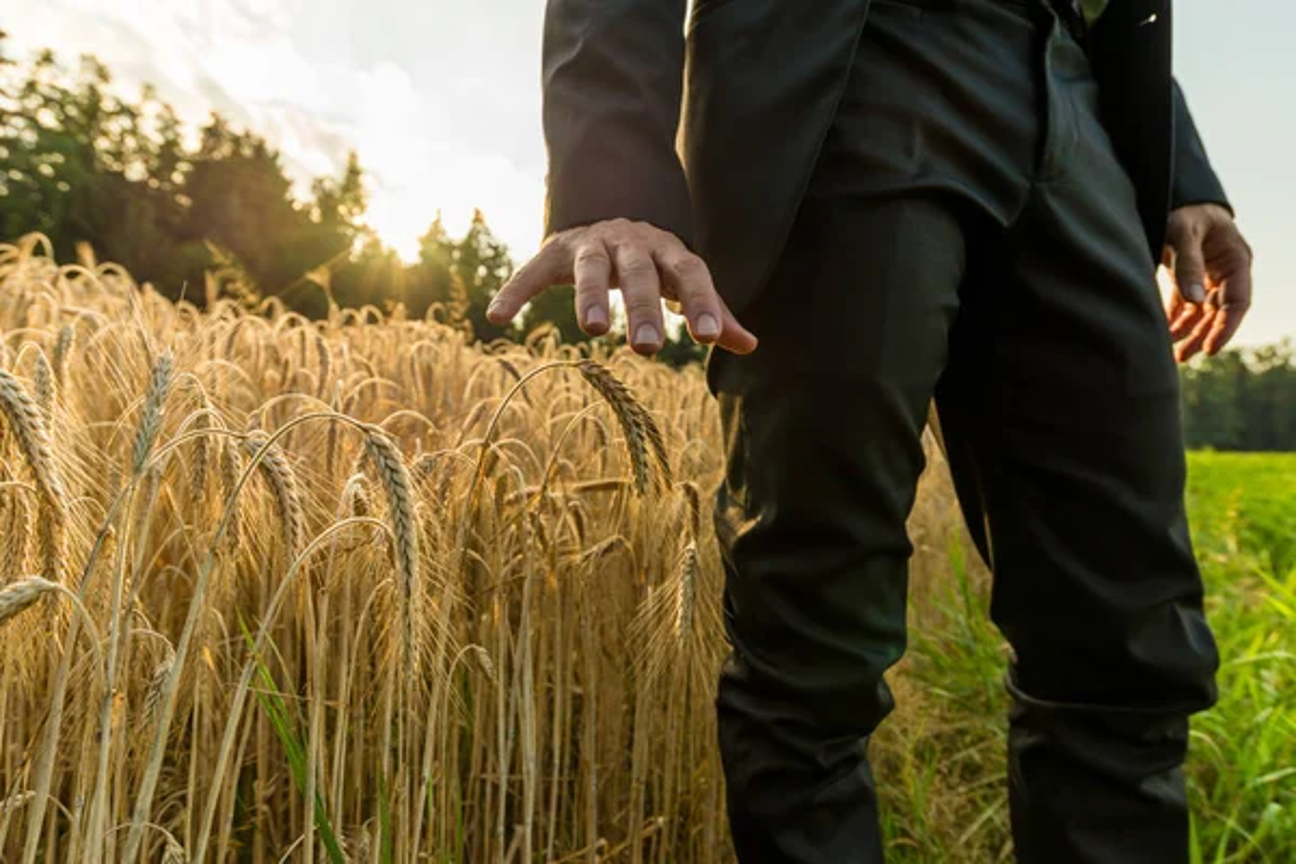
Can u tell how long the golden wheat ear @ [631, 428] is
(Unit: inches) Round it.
I make the golden wheat ear @ [631, 428] about 4 inches.

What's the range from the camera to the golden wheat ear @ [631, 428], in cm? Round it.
Roughly 71 centimeters from the viewpoint.

